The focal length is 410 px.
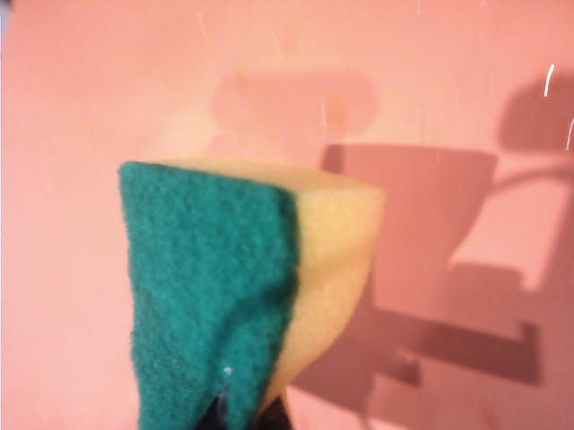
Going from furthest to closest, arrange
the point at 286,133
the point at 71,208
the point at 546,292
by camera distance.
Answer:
the point at 71,208
the point at 286,133
the point at 546,292

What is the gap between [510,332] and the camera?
15.4 centimetres

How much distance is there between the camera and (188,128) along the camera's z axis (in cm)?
26.1

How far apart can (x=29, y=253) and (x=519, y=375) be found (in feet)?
1.12

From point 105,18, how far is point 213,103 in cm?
15.8

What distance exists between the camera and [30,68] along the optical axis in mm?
382

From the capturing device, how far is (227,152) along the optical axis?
24.1 cm

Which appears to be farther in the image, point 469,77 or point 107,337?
point 107,337

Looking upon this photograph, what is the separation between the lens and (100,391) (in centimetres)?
25.5

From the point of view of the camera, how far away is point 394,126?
191 mm

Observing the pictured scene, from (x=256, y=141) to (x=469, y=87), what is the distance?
112 mm

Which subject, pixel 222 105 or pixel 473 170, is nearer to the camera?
pixel 473 170

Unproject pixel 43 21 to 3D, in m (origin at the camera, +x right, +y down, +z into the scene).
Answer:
(-0.236, -0.183, 0.387)

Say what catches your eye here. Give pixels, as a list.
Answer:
- sponge (225,270)

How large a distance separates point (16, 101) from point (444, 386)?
42.6cm

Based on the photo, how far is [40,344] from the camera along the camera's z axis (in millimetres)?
295

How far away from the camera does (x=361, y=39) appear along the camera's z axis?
20.8 centimetres

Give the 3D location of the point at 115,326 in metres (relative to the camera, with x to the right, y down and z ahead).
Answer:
(-0.112, 0.072, 0.260)
